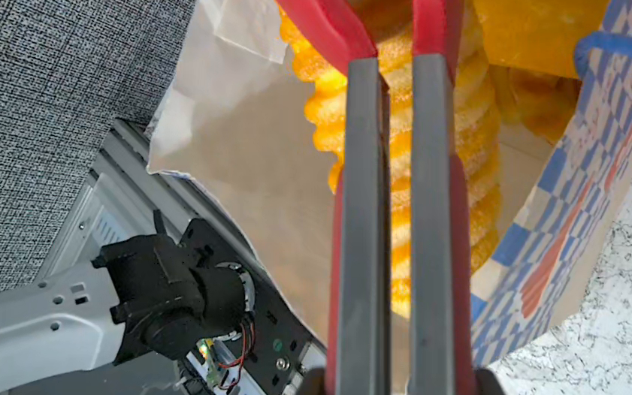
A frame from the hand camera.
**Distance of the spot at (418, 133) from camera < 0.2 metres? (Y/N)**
Y

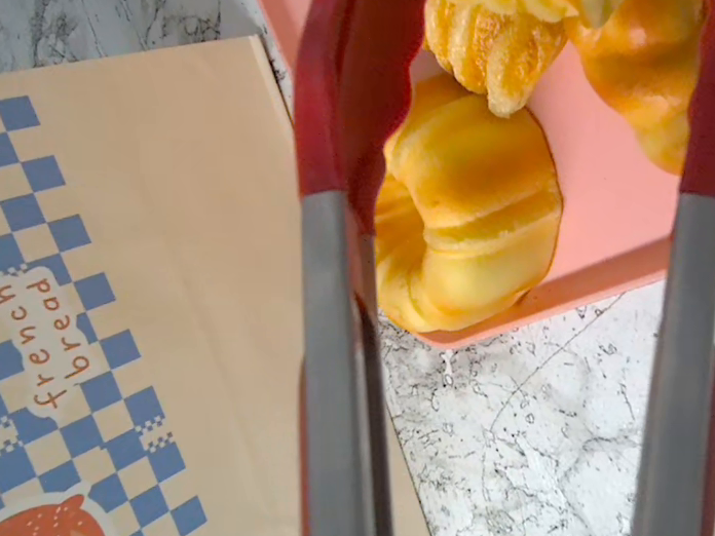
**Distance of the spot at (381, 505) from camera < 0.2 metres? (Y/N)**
Y

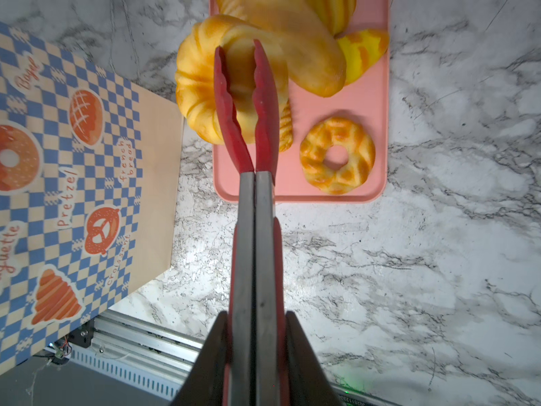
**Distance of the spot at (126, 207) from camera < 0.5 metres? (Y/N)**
Y

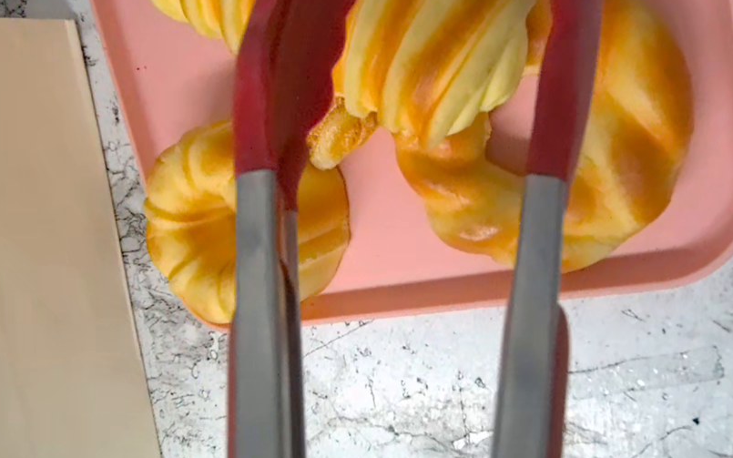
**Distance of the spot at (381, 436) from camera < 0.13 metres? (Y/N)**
N

